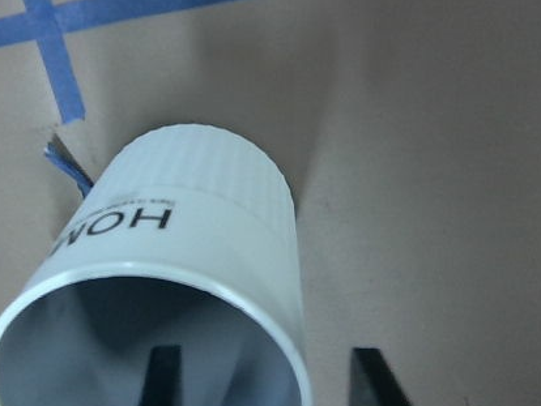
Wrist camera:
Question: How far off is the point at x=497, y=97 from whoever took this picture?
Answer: 21 centimeters from the camera.

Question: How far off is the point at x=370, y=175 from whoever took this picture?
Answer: 23 centimeters from the camera.

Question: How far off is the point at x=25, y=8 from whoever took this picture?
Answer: 20 centimeters from the camera.

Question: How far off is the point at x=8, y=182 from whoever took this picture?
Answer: 23 centimeters from the camera.

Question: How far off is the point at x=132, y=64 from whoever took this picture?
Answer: 21 centimeters from the camera.

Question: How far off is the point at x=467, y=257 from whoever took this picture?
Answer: 24 centimeters from the camera.

